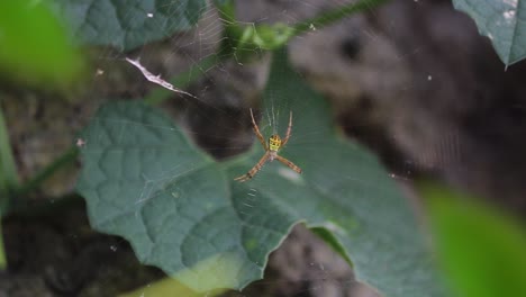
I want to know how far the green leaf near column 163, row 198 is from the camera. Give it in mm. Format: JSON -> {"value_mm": 326}
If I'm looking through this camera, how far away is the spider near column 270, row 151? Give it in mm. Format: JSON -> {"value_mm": 370}
